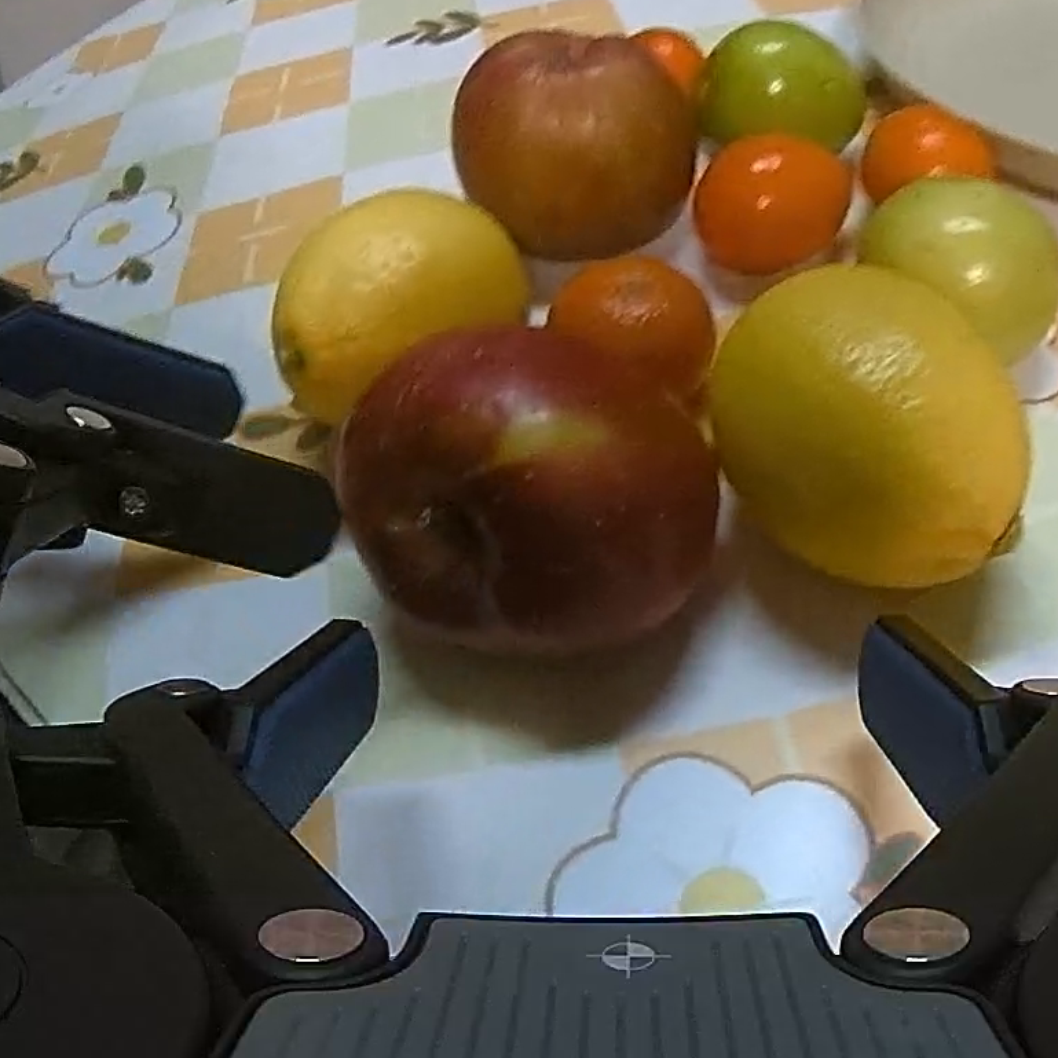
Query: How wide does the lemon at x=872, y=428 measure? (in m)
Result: 0.062 m
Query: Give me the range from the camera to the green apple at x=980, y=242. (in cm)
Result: 21.0 cm
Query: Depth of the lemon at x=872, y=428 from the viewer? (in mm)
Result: 167 mm
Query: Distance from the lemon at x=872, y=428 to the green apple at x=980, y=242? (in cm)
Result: 6.8 cm
